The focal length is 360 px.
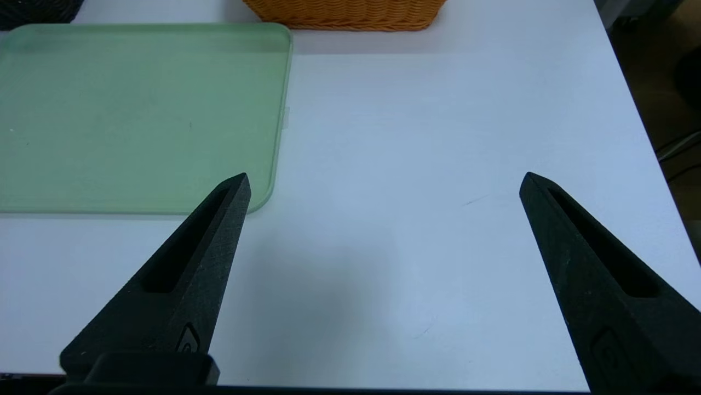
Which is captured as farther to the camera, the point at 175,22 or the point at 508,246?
the point at 175,22

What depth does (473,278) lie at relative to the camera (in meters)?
0.32

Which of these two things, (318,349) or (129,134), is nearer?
(318,349)

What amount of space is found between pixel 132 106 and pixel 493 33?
1.488 feet

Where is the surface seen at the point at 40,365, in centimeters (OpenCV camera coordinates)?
(-26.6, 14.0, 30.0)

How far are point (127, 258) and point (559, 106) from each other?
1.585 feet

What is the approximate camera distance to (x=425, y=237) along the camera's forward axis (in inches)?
13.33

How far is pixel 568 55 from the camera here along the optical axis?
1.424ft

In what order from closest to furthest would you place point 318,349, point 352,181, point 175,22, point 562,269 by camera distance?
1. point 562,269
2. point 318,349
3. point 352,181
4. point 175,22

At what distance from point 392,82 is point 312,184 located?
162 mm

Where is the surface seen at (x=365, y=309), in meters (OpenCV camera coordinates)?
(0.011, 0.096, 0.312)

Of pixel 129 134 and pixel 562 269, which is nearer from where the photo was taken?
pixel 562 269

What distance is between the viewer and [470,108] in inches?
15.87

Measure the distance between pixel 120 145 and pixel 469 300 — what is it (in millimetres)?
398

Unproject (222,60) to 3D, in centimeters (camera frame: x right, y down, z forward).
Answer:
(-16.4, -17.3, 44.1)

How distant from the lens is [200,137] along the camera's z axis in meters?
0.39

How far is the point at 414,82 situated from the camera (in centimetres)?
42.2

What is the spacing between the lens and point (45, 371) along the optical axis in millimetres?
297

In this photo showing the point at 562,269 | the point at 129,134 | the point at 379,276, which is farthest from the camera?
the point at 129,134

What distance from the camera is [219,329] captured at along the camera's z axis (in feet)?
1.01

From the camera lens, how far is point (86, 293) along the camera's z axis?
0.32 metres

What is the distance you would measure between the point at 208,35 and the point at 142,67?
0.300 ft

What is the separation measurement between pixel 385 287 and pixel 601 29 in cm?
43.5
